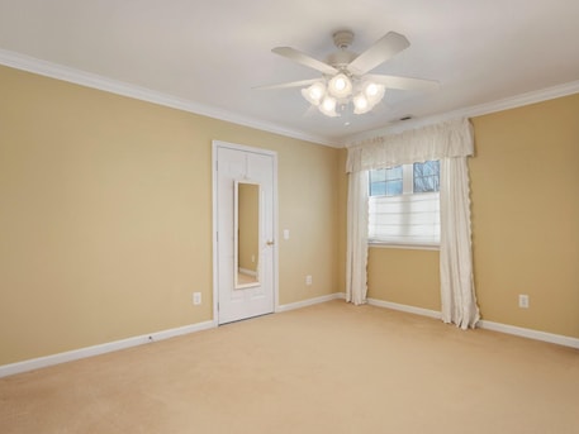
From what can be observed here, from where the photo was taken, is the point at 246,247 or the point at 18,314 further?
the point at 246,247

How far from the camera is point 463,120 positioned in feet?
12.5

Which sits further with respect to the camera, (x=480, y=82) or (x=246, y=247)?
(x=246, y=247)

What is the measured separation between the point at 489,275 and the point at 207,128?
355cm

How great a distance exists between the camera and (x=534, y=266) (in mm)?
3303

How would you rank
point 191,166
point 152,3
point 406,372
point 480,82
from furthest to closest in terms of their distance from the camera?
1. point 191,166
2. point 480,82
3. point 406,372
4. point 152,3

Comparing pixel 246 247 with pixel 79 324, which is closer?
pixel 79 324

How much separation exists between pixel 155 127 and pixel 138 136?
20cm

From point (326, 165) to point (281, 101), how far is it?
1703 mm

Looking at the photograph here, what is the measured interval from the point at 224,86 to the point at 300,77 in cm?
78

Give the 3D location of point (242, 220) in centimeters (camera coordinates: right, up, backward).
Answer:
(-55, -5, -429)

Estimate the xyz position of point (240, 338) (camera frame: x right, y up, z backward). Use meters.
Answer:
(-0.49, -1.26, -3.59)

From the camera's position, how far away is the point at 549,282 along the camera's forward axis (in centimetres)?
319

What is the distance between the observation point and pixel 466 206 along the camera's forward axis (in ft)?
12.3

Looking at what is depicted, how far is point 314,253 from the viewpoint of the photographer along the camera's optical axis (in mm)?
5072

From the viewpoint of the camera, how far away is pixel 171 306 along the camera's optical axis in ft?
12.2

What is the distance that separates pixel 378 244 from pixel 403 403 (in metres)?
2.84

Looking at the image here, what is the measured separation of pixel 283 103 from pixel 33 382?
3.21 meters

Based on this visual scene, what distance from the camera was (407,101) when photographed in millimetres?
3619

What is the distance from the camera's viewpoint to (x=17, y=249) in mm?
2926

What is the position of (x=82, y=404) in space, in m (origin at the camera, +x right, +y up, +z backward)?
(-1.33, -1.22, -2.35)

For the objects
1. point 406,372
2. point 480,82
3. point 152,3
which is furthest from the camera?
point 480,82

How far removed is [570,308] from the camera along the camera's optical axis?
3.04 meters
